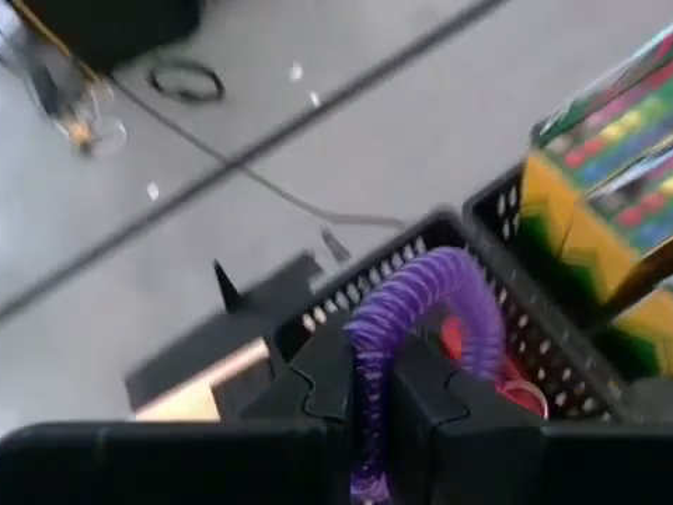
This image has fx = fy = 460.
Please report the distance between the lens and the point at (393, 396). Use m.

0.08

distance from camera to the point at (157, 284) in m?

1.57

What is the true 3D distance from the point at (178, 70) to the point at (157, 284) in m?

0.90

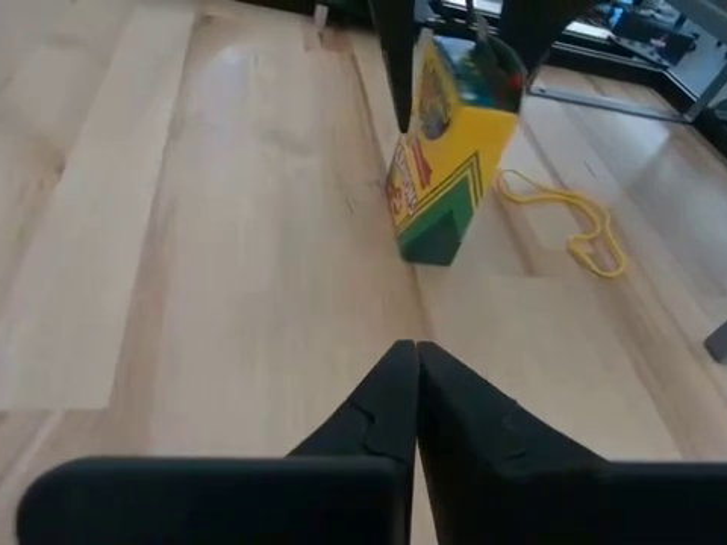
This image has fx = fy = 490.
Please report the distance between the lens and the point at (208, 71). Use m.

0.36

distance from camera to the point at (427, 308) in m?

0.25

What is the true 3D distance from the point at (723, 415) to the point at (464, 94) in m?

0.21

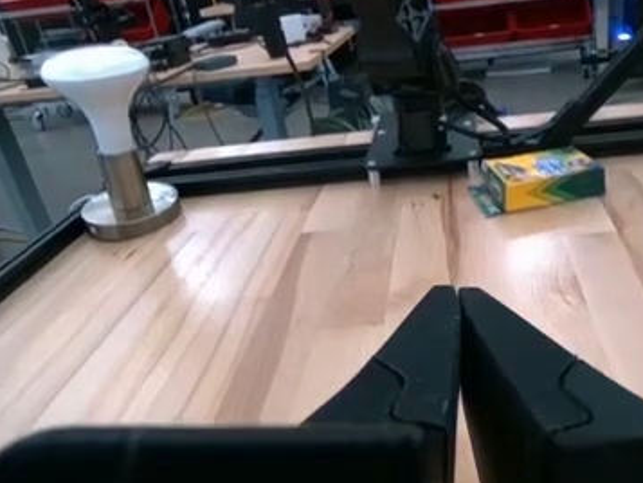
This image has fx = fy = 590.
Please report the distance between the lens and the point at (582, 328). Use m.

0.35

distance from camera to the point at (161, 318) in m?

0.47

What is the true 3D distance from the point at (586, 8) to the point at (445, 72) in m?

3.44

